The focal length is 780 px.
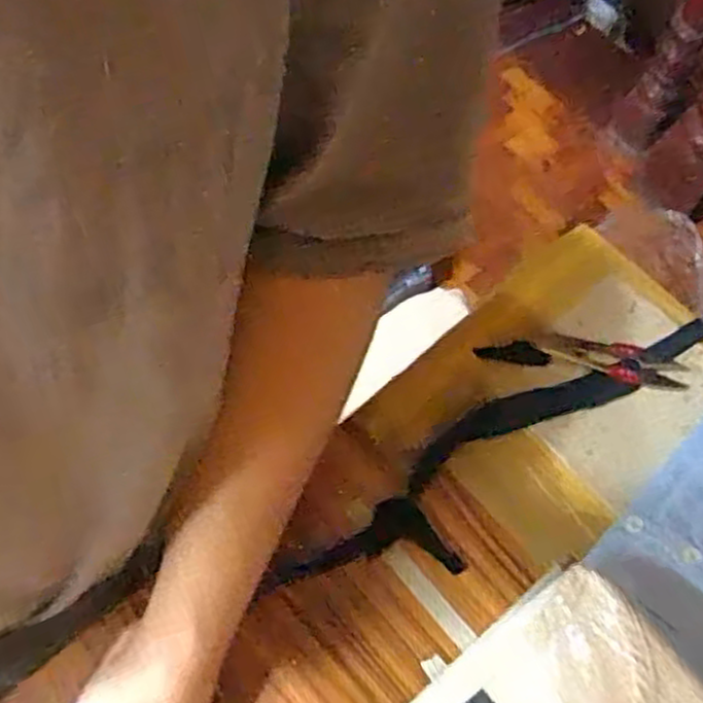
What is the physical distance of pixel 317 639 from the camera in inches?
17.05

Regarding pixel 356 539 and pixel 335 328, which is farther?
pixel 356 539

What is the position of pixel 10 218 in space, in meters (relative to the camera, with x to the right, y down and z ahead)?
(-0.090, -0.035, 0.205)

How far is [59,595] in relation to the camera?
1.210 feet

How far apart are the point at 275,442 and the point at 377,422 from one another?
0.12 meters

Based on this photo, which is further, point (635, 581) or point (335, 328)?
point (635, 581)

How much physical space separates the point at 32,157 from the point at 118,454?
5.55 inches

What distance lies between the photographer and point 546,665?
0.38 m

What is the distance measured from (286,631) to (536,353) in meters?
0.24

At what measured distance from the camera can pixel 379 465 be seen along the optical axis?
1.558 feet

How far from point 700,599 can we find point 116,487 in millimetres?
316

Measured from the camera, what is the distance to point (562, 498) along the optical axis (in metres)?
0.47

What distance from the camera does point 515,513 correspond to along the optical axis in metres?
0.47

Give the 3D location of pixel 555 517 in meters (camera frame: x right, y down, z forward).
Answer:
(0.123, 0.101, 0.469)

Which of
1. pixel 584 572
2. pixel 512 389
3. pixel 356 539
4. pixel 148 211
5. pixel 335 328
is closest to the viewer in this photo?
pixel 148 211

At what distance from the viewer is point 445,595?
1.466ft

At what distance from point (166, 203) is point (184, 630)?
21.8cm

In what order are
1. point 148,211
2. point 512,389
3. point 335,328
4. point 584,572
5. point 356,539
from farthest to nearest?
1. point 512,389
2. point 356,539
3. point 584,572
4. point 335,328
5. point 148,211

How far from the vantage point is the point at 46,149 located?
19.4cm

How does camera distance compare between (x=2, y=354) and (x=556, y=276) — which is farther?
(x=556, y=276)

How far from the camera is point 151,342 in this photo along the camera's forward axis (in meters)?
0.27

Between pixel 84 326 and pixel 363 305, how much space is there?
149mm

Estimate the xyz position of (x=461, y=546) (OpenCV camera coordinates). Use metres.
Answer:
(0.065, 0.116, 0.459)
